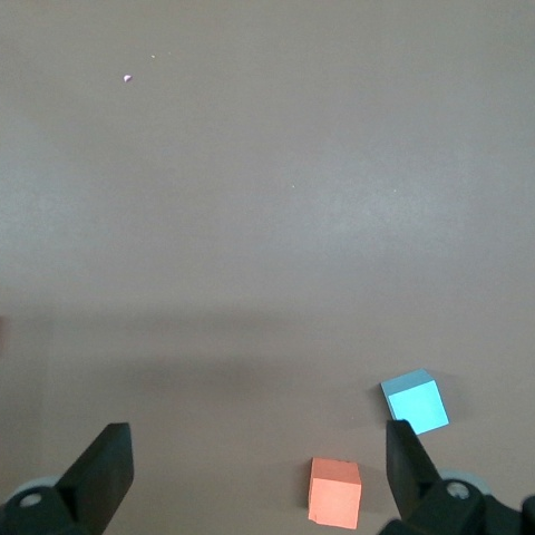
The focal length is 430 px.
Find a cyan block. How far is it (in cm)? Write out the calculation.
Pixel: (414, 398)
Edges: (405, 375), (425, 432)
Span in the image = sqrt((425 - 405)^2 + (432 - 375)^2) = 60 px
Actual span: about 7.4 cm
Depth = focal length * actual span / span in the image = 430 * 7.4 / 60 = 53.0 cm
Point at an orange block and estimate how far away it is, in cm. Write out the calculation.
Pixel: (334, 487)
Edges: (310, 490), (361, 496)
Span in the image = sqrt((361 - 310)^2 + (496 - 490)^2) = 51 px
Actual span: about 6.5 cm
Depth = focal length * actual span / span in the image = 430 * 6.5 / 51 = 54.8 cm
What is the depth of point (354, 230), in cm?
58.5
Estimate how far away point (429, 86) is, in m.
0.573
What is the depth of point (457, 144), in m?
0.575
